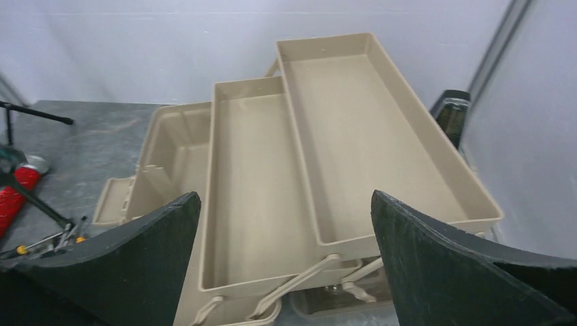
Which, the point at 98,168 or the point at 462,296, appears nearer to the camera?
the point at 462,296

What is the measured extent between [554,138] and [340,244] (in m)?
0.40

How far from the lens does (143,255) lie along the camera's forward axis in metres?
0.09

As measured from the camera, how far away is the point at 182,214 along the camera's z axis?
4.92 inches

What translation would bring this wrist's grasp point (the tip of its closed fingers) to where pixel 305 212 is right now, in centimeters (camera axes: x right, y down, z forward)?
(2.6, 4.7, 23.9)

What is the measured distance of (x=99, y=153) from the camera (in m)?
0.67

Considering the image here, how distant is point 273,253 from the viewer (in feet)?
1.16

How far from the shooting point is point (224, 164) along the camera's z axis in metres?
0.45

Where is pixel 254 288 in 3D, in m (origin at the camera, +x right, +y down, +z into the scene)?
(-0.034, 0.128, 0.303)

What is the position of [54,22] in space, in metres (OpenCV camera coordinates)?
(-0.518, -0.317, 0.650)

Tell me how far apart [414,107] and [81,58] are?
767 millimetres

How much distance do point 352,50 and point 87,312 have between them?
1.745ft

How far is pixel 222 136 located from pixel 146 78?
0.39 meters

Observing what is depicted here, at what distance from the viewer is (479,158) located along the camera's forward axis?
62.2cm

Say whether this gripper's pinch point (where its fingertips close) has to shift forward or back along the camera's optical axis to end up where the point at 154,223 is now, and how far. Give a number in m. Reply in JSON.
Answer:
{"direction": "back", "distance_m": 0.049}

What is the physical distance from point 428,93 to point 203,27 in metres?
0.52

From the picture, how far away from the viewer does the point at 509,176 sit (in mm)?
521

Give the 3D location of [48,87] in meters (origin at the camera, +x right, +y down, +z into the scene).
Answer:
(-0.649, -0.210, 0.792)

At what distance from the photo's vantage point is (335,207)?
31.9 centimetres

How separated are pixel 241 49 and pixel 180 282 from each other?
23.93 inches

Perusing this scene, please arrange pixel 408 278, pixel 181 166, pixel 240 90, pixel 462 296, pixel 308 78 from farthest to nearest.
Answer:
pixel 181 166, pixel 240 90, pixel 308 78, pixel 408 278, pixel 462 296

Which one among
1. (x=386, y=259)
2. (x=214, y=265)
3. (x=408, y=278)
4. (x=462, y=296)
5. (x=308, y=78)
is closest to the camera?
(x=462, y=296)

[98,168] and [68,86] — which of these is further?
[68,86]

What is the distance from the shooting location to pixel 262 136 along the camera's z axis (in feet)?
1.61

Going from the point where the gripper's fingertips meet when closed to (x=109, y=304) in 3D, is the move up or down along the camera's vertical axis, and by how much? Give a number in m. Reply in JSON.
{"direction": "down", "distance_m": 0.019}

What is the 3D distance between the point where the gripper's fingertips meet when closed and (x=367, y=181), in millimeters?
214

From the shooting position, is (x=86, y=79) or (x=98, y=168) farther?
(x=86, y=79)
